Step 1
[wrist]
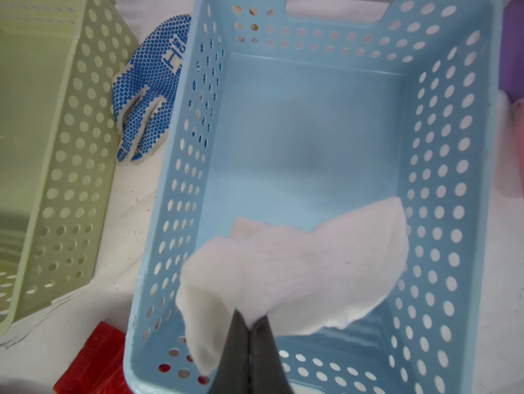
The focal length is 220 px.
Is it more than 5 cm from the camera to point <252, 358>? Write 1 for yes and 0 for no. 1
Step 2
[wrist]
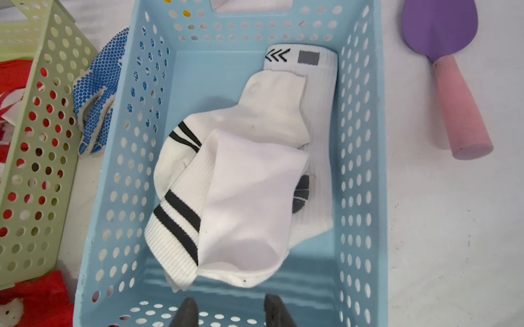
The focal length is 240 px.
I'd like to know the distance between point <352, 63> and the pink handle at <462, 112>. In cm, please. 10.4 cm.
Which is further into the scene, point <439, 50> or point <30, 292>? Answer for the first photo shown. Point <439, 50>.
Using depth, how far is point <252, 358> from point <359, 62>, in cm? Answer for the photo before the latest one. 25.4 cm.
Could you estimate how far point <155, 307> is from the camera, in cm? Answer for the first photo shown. 16.7 cm.
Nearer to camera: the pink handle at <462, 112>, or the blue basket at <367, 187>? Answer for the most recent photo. The blue basket.
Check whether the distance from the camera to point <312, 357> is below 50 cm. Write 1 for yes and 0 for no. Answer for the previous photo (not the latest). 1
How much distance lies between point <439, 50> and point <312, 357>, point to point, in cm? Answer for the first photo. 27.1 cm.
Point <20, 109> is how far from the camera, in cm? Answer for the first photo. 24.8 cm.
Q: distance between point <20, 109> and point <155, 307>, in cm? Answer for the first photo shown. 29.0 cm.
